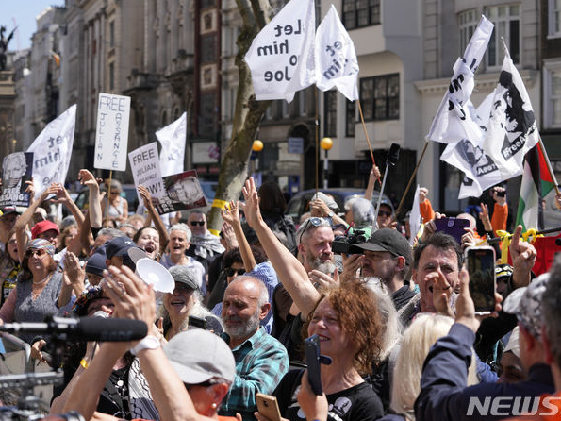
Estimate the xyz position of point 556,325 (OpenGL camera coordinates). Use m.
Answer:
(0.77, -0.32, -2.66)

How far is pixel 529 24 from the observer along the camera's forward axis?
3066 centimetres

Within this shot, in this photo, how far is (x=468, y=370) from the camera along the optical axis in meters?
3.56

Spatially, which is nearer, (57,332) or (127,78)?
(57,332)

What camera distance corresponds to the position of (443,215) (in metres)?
6.96

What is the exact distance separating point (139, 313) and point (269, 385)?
168 cm

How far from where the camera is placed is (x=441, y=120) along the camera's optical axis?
31.8 ft

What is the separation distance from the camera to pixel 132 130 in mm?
66856

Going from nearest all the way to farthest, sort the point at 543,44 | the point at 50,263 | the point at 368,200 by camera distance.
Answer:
the point at 50,263 → the point at 368,200 → the point at 543,44

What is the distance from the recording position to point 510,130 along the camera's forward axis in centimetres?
913

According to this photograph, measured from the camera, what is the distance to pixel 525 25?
30.8 metres

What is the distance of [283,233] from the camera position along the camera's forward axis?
879cm

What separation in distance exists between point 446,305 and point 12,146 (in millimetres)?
46594

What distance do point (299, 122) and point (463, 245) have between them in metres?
34.9

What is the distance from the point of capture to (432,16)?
34105 mm

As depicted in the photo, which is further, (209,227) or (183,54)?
(183,54)

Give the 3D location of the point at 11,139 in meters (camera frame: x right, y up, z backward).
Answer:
(-13.96, 3.70, -49.51)

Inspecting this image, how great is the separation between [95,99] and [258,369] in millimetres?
75093

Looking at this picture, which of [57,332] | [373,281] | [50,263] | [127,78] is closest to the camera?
[57,332]

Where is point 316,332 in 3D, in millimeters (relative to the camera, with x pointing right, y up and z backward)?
(165, -561, -4403)

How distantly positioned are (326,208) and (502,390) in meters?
5.98

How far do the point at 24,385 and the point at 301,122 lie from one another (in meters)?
38.0

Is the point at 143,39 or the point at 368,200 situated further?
the point at 143,39
